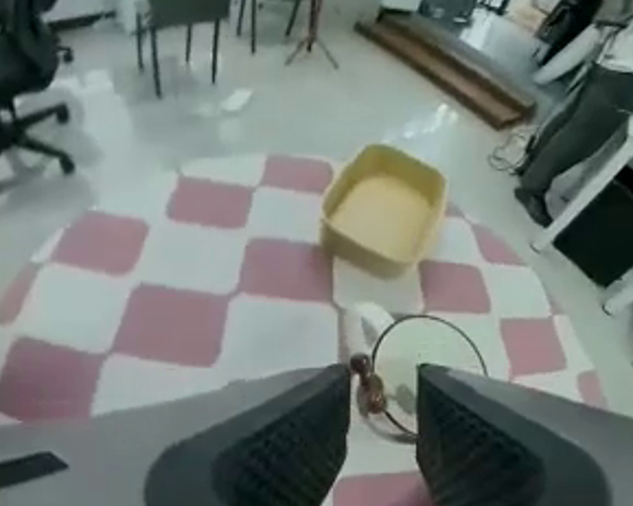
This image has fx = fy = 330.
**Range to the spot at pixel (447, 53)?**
Roughly 246cm.

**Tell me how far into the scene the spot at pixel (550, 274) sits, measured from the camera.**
Roughly 135cm.

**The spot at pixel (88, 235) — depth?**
Roughly 32cm.

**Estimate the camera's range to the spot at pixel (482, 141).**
Roughly 199cm.

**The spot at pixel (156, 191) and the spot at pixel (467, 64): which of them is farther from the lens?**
The spot at pixel (467, 64).

